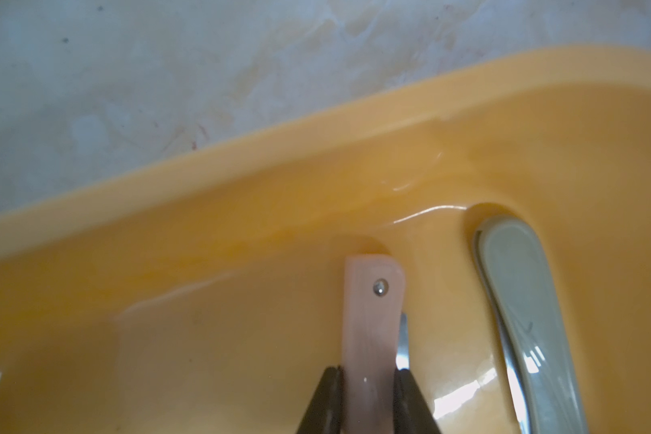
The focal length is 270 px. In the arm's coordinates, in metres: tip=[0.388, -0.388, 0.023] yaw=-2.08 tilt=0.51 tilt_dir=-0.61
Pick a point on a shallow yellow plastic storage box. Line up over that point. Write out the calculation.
Shallow yellow plastic storage box: pixel (152, 294)
Where the gripper would land: (354, 368)
Gap right in the image ≈ -0.067 m
Gap up in the image ≈ 0.027 m
Image right, in the arm's axes = (cos(yaw), sin(yaw)) = (cos(-2.08), sin(-2.08)) = (-0.487, -0.873)
Image up, in the arm's axes = (-sin(yaw), cos(yaw)) = (0.873, -0.487)
Move = gap right × image right + gap up × image up = -0.067 × (-0.487, -0.873) + 0.027 × (0.873, -0.487) = (0.056, 0.045) m
New position = tip + move = (0.388, -0.388) + (0.056, 0.045) = (0.444, -0.343) m
Length of the move = √(0.056² + 0.045²) = 0.072 m
Lined up before moving (within 0.02 m)? 0.072 ≥ 0.02, so no
